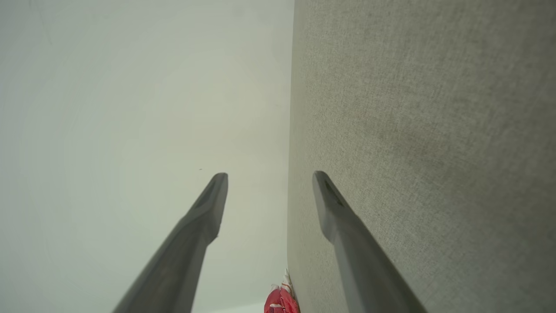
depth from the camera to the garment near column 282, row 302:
55.9 centimetres
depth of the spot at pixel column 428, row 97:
11.3 centimetres
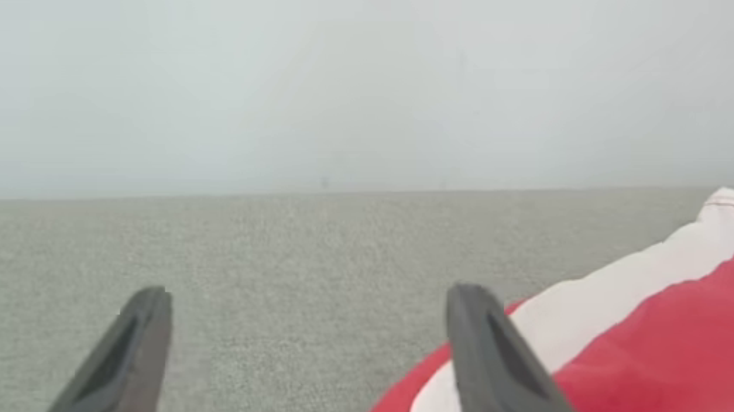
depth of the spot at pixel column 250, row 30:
50.3 centimetres
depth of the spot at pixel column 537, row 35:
56.6 centimetres
